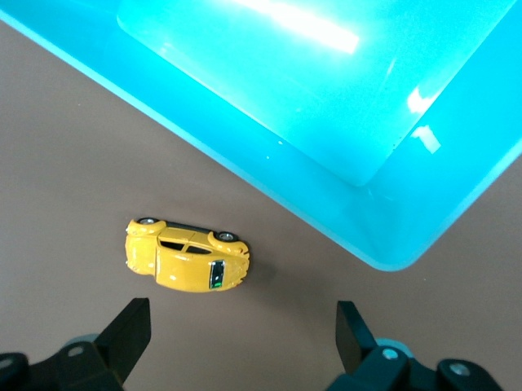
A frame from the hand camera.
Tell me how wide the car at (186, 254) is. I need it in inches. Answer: Roughly 2.0 in.
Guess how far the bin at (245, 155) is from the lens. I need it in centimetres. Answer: Somewhere near 16.5 cm.
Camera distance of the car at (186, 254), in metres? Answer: The camera is 0.243 m from the car at (186, 254).
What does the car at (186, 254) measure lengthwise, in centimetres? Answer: Approximately 10.6 cm.
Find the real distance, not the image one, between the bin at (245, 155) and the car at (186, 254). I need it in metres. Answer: Straight line: 0.114 m.
